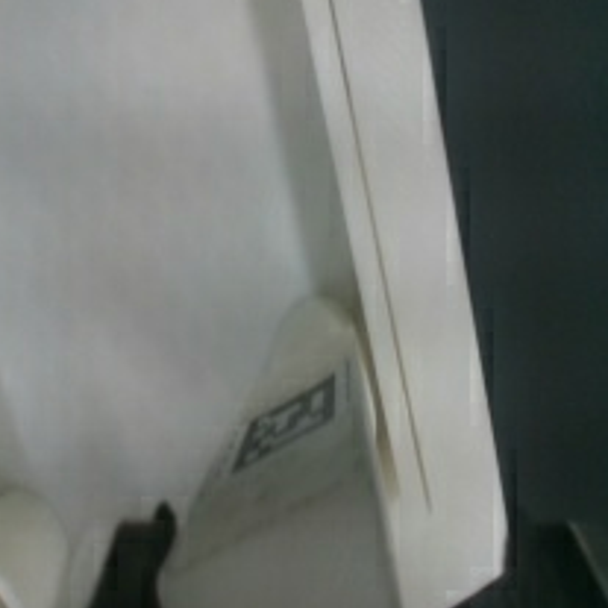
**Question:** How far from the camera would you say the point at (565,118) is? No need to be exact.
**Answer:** It's roughly 15 centimetres from the lens.

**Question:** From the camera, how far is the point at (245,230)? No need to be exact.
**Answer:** Maybe 15 centimetres.

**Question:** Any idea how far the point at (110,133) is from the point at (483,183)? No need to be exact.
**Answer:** Straight line: 12 centimetres.

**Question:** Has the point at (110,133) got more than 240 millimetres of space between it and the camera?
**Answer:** Nope

